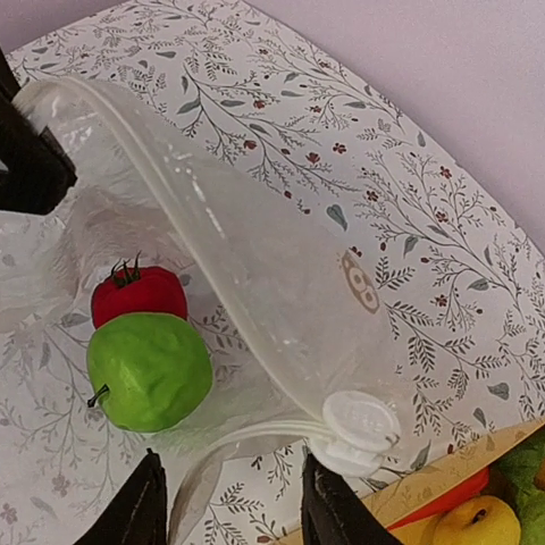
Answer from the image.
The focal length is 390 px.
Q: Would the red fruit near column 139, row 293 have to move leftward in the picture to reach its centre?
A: no
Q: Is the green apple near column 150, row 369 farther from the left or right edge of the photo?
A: right
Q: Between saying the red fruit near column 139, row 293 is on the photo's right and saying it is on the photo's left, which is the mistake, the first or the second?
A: the first
